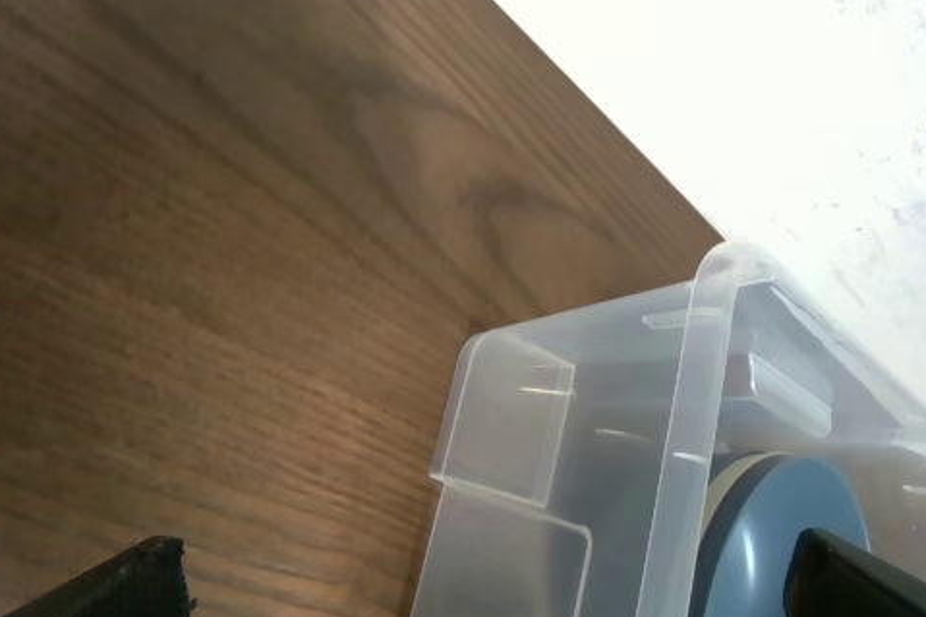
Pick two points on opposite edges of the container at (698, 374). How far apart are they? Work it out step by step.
Real span ≈ 24.0 cm
Edges: (427, 553), (911, 398)
Span in pixels = √((911 − 427)² + (553 − 398)²) = 508 px
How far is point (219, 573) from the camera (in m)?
0.220
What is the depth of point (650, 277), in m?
0.398
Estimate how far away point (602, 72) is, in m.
0.344
